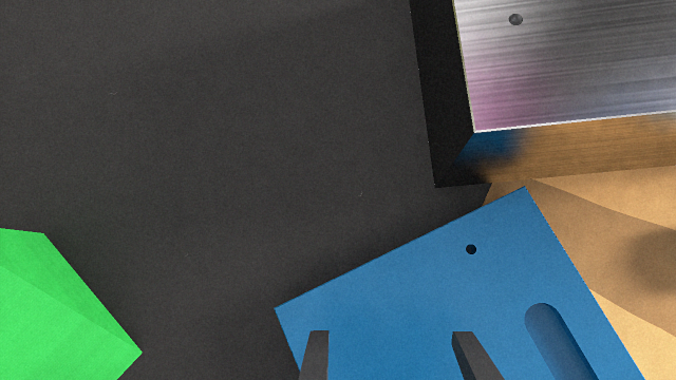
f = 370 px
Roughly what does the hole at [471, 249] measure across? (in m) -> 0.005
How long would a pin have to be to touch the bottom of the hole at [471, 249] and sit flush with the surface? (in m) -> 0.008
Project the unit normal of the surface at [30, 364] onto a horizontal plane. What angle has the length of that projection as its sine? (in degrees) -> 32
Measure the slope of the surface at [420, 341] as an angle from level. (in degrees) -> 0
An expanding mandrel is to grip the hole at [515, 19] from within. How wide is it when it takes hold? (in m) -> 0.004
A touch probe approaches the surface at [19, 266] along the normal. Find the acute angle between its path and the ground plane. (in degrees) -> 0
